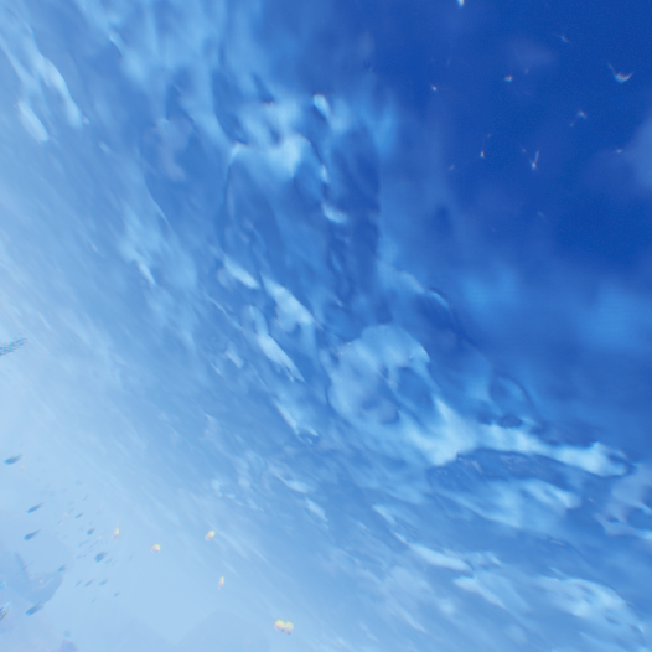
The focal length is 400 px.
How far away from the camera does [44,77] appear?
13.8 m

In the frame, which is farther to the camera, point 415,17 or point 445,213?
point 445,213

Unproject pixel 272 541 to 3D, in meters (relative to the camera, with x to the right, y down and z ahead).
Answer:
(-3.55, 14.42, 25.84)

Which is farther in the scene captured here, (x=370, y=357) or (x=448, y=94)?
(x=370, y=357)

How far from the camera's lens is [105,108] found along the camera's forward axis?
42.1 ft

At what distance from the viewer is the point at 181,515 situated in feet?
118

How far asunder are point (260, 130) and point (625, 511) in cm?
1313

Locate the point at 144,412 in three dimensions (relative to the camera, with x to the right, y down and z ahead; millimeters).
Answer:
(-11718, 5681, 26103)

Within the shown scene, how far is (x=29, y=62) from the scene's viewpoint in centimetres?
1381

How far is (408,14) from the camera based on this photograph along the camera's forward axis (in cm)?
708

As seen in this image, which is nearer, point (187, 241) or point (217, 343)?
point (187, 241)

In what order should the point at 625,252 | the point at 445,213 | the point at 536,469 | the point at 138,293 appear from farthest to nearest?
the point at 138,293
the point at 536,469
the point at 445,213
the point at 625,252

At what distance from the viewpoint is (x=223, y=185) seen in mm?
11642

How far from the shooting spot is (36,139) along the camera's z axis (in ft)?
52.5

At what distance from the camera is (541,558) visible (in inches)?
474

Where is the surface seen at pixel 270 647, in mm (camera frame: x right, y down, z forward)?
(-6952, 41077, 48419)

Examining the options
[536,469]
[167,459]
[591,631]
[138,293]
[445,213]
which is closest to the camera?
[445,213]

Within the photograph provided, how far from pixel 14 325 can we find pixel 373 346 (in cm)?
3286

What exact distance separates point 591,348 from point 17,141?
69.7 ft

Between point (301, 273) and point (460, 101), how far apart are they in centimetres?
594

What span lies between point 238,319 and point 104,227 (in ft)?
22.9

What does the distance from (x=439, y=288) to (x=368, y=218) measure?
7.67 feet

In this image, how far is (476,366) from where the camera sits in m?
9.80
